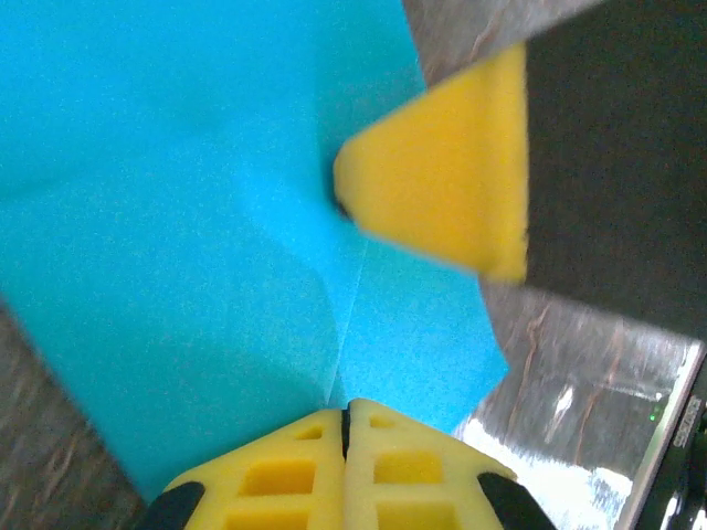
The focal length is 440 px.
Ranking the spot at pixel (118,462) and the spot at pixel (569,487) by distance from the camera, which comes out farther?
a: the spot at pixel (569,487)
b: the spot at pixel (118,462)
a
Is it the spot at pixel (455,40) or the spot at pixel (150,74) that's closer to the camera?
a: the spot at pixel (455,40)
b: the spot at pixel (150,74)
b
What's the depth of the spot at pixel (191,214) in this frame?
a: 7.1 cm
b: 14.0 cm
a
